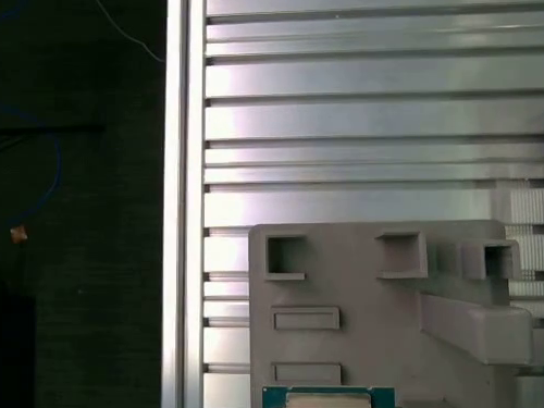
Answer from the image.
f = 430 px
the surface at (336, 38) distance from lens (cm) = 40.1
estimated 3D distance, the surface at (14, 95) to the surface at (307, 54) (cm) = 122.2
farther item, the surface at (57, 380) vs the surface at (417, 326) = surface at (57, 380)
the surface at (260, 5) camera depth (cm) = 41.0
